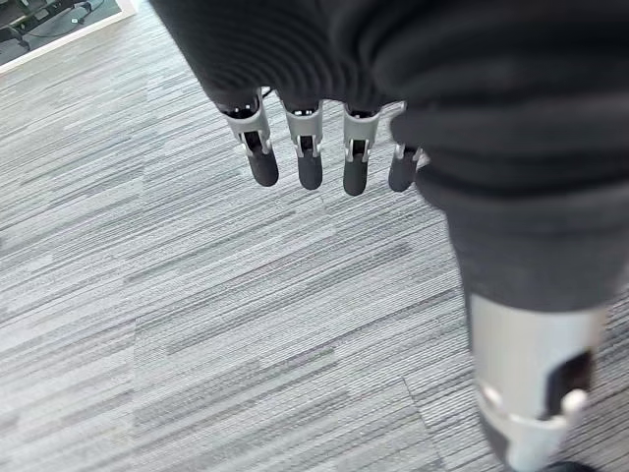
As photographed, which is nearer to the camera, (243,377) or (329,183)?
(243,377)

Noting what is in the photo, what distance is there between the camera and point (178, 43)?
0.071 m

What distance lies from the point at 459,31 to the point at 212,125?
958mm

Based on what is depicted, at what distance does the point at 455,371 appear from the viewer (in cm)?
41.4

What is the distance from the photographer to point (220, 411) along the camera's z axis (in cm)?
46.4

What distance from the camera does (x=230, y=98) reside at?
0.092 m

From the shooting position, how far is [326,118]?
78.2 cm

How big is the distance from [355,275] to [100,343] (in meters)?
0.484

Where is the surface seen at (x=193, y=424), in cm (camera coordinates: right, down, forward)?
(-18.9, 25.4, 46.3)

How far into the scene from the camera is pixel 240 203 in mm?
692

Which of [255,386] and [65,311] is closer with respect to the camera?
[255,386]

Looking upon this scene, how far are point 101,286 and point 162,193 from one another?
260mm

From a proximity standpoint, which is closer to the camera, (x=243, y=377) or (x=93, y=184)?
(x=243, y=377)

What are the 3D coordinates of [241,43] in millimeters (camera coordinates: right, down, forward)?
(-17, -46, 68)

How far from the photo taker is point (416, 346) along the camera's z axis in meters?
0.441

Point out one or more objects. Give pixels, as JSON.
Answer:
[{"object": "floor", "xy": [197, 324]}]

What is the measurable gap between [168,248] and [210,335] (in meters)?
0.248

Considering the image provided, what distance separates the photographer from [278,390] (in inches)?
18.05
